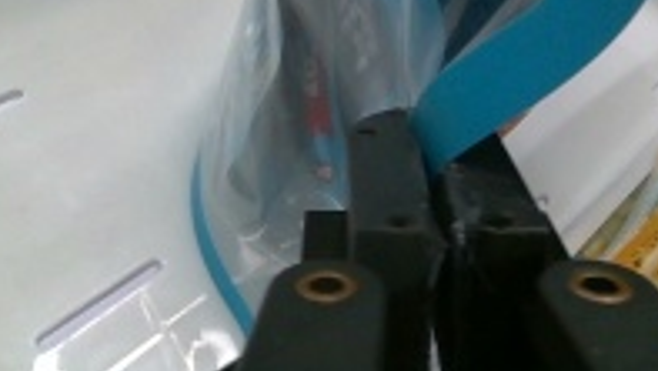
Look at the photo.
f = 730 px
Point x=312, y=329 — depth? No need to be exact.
I'd say 68 millimeters.
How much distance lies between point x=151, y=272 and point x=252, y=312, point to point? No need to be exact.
I'd say 28 millimeters.
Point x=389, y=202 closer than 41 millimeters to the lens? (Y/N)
N
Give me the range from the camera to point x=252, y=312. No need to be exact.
Maybe 187 millimeters.
